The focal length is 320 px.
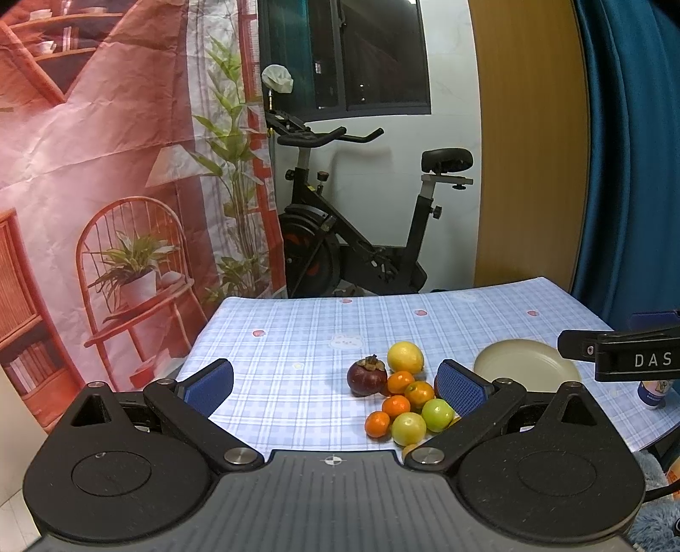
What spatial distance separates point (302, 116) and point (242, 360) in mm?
1554

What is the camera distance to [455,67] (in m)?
1.124

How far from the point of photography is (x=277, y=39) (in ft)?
5.151

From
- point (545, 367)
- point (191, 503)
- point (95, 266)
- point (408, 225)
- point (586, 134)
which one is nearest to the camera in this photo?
point (191, 503)

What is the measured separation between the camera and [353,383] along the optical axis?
463mm

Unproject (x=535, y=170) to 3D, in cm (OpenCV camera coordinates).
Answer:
(53.7, -30.5, 68.5)

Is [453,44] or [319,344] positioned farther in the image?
[453,44]

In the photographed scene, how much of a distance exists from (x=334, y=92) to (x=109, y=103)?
1.264 metres

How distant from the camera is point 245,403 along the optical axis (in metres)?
0.479

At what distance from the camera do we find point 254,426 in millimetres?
435

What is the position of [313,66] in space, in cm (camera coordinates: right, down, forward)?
(-12.4, -129.7, 156.8)

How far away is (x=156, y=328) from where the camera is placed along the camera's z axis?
952 mm

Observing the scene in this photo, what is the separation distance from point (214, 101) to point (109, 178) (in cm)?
50.7

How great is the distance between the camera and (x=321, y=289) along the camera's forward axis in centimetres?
160.9

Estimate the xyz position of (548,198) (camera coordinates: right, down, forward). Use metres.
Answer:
(0.581, -0.234, 0.699)

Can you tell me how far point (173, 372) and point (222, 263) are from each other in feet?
1.499

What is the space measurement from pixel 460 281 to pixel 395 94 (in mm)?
1030

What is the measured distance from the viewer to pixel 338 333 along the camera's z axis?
0.643 metres

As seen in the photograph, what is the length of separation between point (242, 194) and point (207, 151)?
246 mm

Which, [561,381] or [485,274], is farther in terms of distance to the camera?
[485,274]

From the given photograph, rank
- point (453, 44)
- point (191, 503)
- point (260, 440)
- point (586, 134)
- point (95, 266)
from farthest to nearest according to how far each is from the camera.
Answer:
1. point (453, 44)
2. point (95, 266)
3. point (586, 134)
4. point (260, 440)
5. point (191, 503)

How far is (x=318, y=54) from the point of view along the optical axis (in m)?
1.514

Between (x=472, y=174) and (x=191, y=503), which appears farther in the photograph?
(x=472, y=174)
